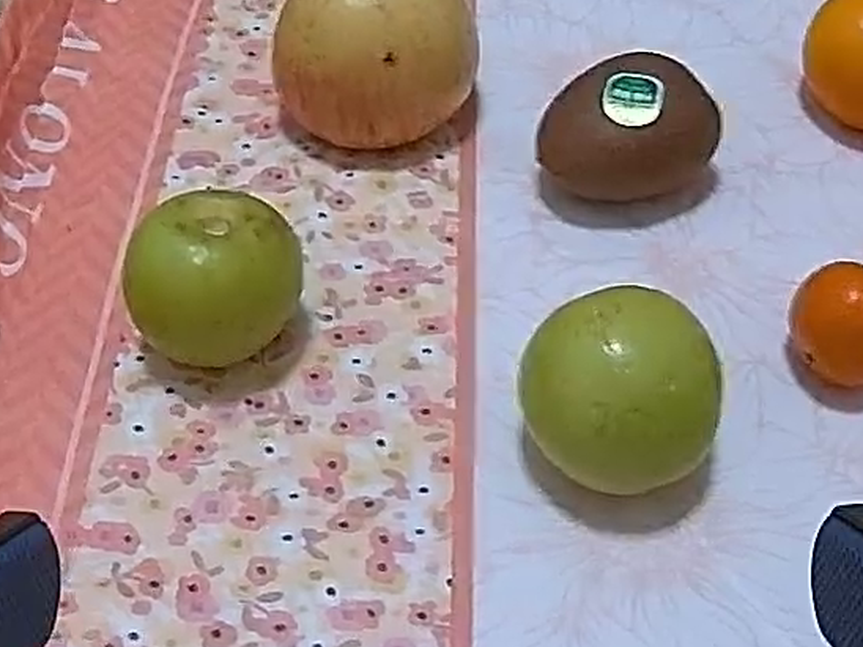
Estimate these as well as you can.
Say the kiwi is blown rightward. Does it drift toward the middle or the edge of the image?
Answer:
the edge
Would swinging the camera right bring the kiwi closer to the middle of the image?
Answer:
yes
